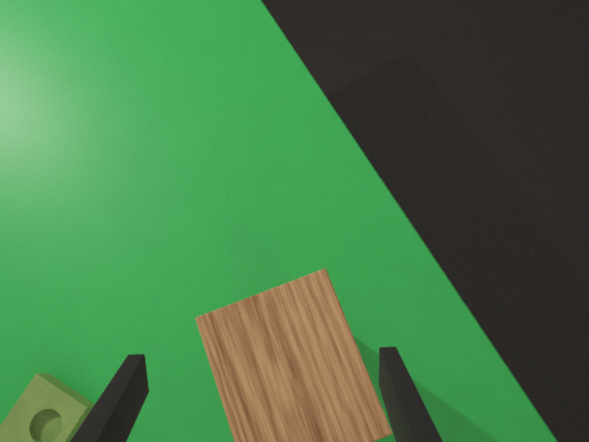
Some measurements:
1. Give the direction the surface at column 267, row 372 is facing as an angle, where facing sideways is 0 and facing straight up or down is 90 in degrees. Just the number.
90
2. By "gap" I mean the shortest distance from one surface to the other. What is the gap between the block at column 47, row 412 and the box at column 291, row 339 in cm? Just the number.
16
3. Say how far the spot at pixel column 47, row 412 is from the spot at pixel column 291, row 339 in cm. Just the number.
34
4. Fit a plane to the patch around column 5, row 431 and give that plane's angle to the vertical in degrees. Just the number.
90
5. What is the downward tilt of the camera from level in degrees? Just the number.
73
